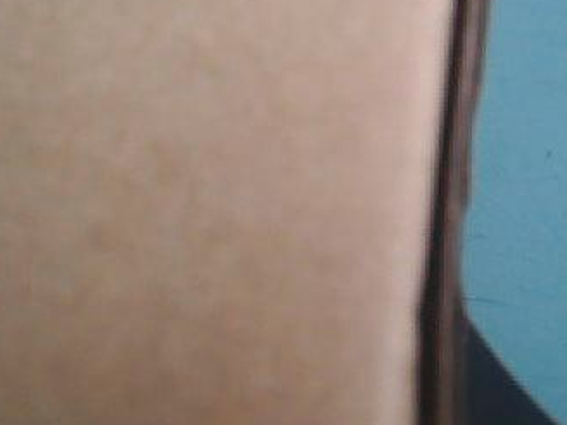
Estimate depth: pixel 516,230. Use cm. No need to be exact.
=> 29 centimeters
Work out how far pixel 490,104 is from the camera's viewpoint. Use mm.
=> 281 millimeters
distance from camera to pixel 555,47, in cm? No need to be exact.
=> 28 centimeters
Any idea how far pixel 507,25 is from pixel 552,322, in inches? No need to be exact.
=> 4 inches
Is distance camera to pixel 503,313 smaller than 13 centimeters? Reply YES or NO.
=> NO
